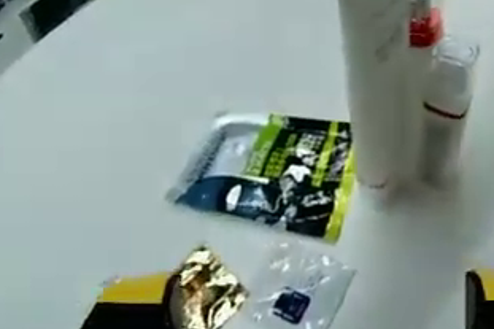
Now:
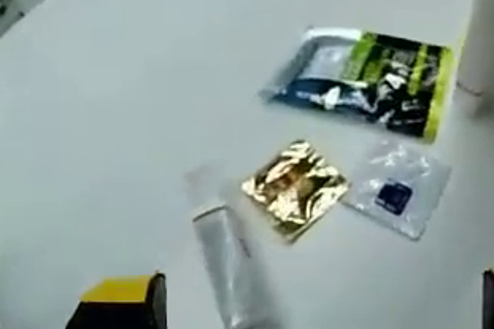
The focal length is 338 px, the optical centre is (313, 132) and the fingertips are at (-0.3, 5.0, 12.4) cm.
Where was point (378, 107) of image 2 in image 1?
[279, 205]
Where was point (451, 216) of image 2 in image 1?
[357, 320]
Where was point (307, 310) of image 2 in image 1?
out of view
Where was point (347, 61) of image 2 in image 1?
[251, 152]
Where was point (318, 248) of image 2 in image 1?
out of view
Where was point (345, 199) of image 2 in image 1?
[244, 309]
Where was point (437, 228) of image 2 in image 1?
out of view
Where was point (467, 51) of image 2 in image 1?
[358, 142]
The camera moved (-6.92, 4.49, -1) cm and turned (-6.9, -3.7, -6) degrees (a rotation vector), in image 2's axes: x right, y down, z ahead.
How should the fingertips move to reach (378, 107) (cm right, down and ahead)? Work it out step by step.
Same point in image 1: (279, 205)
Lens distortion: small
With the camera's turn undone = (279, 205) rotated by (6.9, 3.7, 6) degrees = (296, 160)
Parallax in x = 296 - 378 = -82 px
Pixels from centre = 296 - 313 = -17 px
Depth = (focal length · move right - pixels from centre · move ahead) / parallax = (338 · (-6.92) - (-17) · (-1)) / (-82) = (-2338.96 - 17) / (-82) = -2355.96 / (-82) = 28.7 cm
Right of the camera = (x - centre x) · depth / focal length = (378 - 313) · 28.7 / 338 = 5.5 cm
Down from the camera = (y - centre y) · depth / focal length = (107 - 132) · 28.7 / 338 = -2.1 cm
Offset = (right, down, depth) - fingertips = (5.5, -2.1, 28.7) - (-0.3, 5.0, 12.4) = (5.8, -7.1, 16.3) cm
If I closed now, would that point be between the fingertips? no
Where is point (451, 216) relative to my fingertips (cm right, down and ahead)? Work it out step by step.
Same point in image 1: (357, 320)
Lens distortion: too large to triangulate
Depth ≈ 21.9 cm
Right of the camera ≈ 9.7 cm
Down from the camera ≈ 5.9 cm
Offset = (right, down, depth) - fingertips = (9.7, 5.9, 21.9) - (-0.3, 5.0, 12.4) = (10.0, 0.9, 9.5) cm
If I closed now, would that point be between the fingertips? no
